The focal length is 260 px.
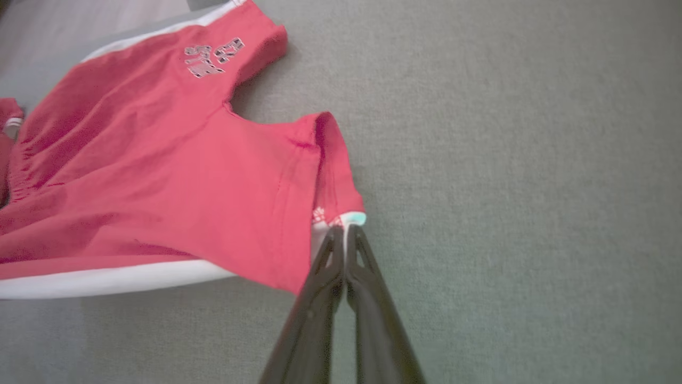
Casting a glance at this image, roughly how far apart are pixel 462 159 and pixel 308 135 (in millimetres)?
117

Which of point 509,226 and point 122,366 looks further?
point 122,366

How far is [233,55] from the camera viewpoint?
0.258 meters

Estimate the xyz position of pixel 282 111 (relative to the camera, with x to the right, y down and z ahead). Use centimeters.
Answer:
(-5.4, -9.3, 23.8)

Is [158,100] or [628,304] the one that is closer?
[628,304]

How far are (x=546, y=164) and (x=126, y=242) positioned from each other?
0.309 m

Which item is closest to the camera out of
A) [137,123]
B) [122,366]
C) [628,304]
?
[628,304]

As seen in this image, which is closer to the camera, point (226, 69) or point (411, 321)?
point (411, 321)

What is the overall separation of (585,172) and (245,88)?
0.961 ft

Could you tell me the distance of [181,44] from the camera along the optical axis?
279mm

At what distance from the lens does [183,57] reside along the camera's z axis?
27.1 cm

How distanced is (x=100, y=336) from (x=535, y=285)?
36.1 centimetres

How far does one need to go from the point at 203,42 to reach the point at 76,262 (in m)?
0.249

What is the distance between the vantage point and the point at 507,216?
0.184 metres

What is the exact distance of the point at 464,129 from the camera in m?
0.204

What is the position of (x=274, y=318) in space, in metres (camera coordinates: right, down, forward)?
(-0.051, 0.080, 0.200)

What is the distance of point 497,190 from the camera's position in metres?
0.189

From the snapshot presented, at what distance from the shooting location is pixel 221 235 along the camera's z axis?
171 mm

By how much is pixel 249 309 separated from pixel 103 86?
281 mm

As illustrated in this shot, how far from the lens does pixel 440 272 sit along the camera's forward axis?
0.184 m

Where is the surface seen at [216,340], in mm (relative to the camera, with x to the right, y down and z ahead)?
(-100, 101, 207)

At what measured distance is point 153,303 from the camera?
222mm

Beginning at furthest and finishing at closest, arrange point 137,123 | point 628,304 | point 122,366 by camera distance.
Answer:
point 137,123 → point 122,366 → point 628,304
